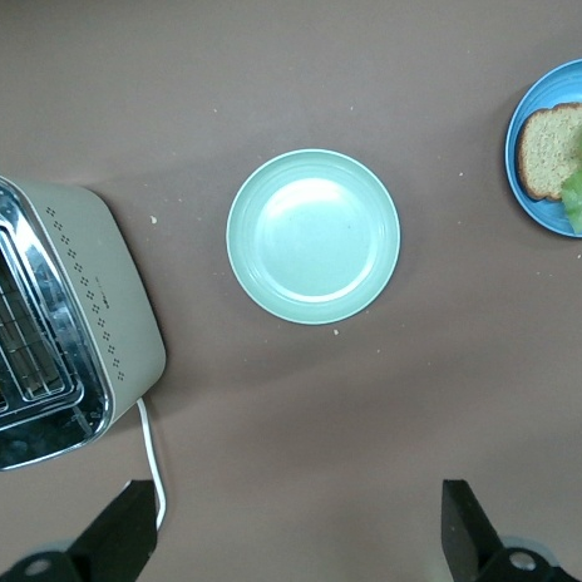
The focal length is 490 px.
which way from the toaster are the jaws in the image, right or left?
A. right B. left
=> A
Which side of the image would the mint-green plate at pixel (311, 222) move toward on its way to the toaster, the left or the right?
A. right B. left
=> B
